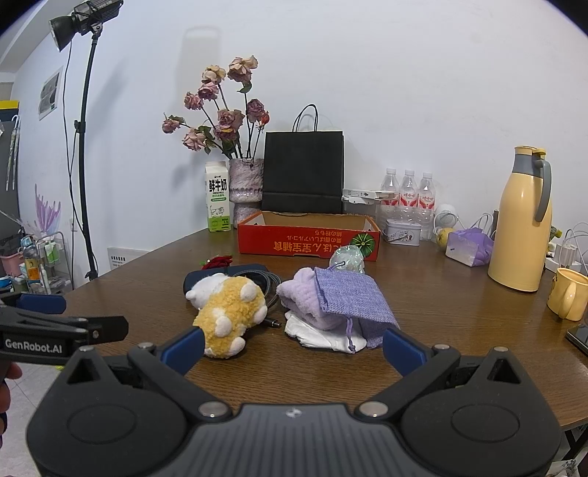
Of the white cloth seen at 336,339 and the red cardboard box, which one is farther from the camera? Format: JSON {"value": "red cardboard box"}
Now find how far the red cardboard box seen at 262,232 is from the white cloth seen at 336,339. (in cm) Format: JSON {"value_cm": 37.5}
